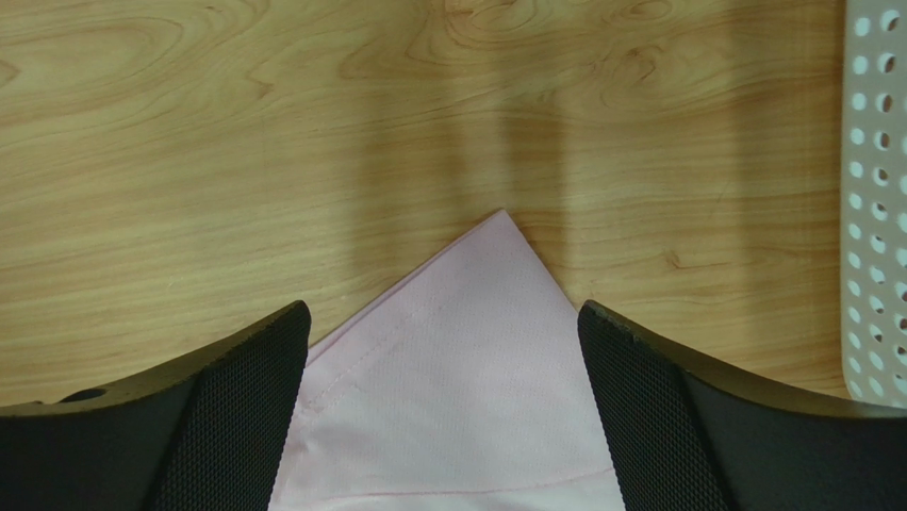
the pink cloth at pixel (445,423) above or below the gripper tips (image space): Below.
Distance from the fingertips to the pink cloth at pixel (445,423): 3.3 inches.
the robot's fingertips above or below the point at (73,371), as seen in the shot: Above.
